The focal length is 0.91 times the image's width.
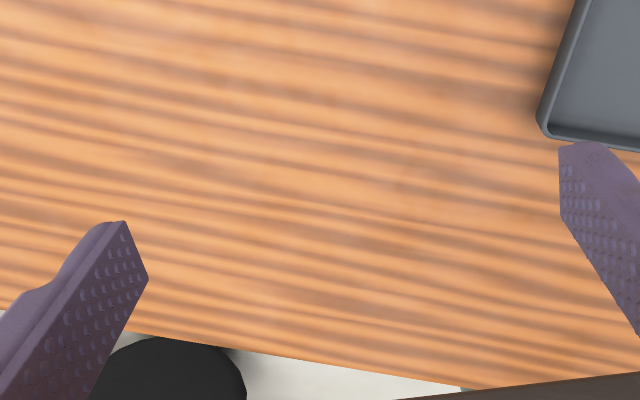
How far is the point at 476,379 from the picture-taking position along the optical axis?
444 millimetres

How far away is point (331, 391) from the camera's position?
163.7cm

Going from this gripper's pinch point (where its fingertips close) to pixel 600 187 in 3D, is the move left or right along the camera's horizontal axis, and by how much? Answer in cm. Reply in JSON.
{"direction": "right", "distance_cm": 5.3}

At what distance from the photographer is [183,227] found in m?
0.396

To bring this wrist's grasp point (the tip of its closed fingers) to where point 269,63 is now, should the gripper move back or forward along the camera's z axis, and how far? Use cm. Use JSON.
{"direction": "forward", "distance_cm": 17.8}

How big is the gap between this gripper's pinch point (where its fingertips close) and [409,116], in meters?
0.200

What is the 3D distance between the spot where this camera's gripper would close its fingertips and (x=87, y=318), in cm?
6.5

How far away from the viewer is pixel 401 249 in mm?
388

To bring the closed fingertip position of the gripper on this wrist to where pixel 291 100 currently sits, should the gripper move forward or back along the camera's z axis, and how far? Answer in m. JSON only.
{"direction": "forward", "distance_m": 0.189}

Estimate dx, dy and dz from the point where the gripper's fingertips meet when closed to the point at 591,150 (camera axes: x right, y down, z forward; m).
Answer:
(0.057, -0.016, -0.020)

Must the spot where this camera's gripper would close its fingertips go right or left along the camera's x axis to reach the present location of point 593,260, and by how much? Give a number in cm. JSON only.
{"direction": "right", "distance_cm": 5.4}

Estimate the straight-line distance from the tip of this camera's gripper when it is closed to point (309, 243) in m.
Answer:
0.242

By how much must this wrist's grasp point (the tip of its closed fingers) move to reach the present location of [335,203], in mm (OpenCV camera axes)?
(5, -2, 222)

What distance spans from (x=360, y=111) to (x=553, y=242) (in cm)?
15.2

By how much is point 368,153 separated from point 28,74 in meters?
0.209

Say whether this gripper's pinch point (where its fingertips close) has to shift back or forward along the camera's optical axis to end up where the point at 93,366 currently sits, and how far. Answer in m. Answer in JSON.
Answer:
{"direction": "back", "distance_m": 0.024}

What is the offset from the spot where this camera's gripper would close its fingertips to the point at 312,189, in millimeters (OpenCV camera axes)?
(-9, -11, 219)

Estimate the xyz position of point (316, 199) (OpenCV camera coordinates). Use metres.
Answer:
(-0.002, 0.000, 0.375)

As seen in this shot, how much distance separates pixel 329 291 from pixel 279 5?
0.650ft

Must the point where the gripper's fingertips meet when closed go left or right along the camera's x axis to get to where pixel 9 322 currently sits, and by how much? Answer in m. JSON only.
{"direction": "left", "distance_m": 0.068}
